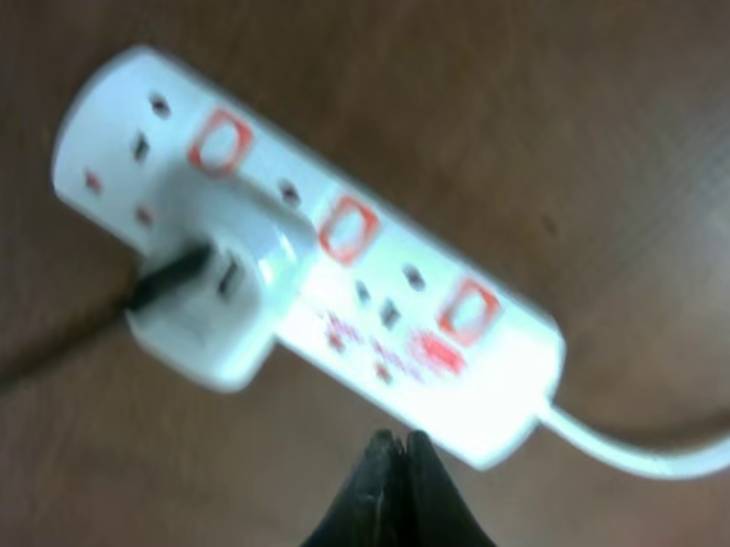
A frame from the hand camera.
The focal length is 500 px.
how far is it the surface at (180, 155) to the strip @ (380, 306)
My estimate is 0.090 metres.
depth from camera for the surface at (303, 116)
I'd estimate 0.196 metres.
the strip @ (380, 306) or the adapter @ (219, 297) nearer to camera
the adapter
If you measured from the camera, would the surface at (180, 155) or the surface at (174, 502) be closer?
Closer: the surface at (180, 155)
Measure the surface at (297, 99) to the adapter @ (219, 297), straight line.
Just about 0.086 metres.
